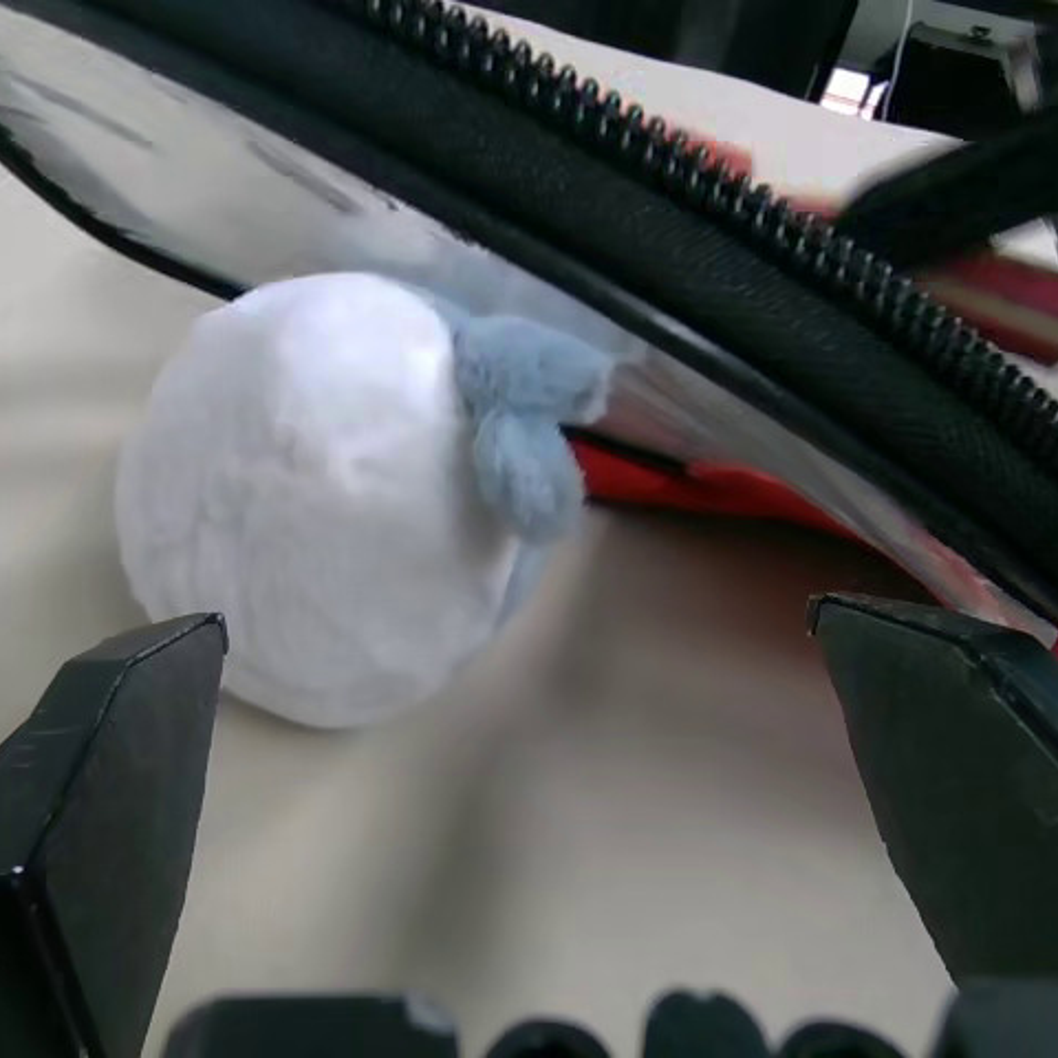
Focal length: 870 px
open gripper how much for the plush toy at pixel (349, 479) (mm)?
59 millimeters, roughly.
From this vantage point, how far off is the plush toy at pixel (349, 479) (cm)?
It's 10.8 centimeters away.
